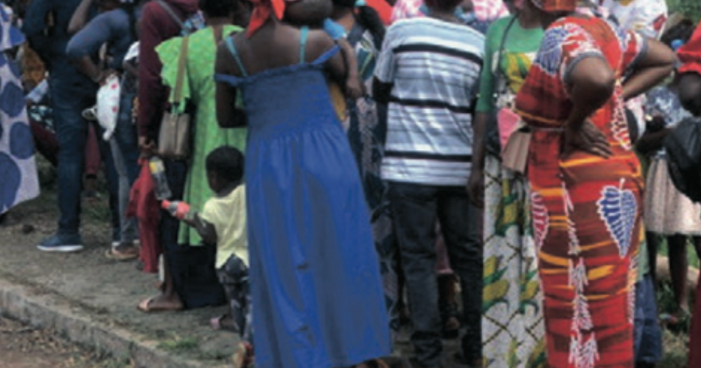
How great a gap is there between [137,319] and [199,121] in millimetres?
1215

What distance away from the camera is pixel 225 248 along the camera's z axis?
22.6 ft

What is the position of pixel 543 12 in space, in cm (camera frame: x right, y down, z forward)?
(68, -60, 536)

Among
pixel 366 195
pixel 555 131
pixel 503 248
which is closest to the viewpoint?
pixel 555 131

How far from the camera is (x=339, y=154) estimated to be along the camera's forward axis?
20.8 ft

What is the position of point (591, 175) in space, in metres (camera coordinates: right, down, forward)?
(0.78, -0.03, 4.96)

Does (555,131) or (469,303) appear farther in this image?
(469,303)

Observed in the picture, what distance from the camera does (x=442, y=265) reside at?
735 centimetres

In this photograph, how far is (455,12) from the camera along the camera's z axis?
649 cm

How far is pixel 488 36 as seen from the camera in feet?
18.7

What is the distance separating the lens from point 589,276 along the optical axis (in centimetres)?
501

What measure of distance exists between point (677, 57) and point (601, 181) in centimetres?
90

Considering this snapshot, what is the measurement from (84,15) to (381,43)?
2969 millimetres

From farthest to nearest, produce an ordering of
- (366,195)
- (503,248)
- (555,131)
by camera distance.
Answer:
(366,195), (503,248), (555,131)

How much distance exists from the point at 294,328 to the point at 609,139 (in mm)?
1888

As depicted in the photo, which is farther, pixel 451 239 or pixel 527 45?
pixel 451 239

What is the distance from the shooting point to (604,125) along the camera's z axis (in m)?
4.99

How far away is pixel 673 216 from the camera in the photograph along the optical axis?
6343 mm

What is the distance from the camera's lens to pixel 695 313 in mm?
5742

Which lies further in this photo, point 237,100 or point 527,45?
point 237,100

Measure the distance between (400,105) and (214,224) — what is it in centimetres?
109

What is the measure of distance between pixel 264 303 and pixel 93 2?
3.75 m

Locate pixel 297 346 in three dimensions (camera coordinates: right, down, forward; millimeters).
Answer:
(-215, 664, 6362)
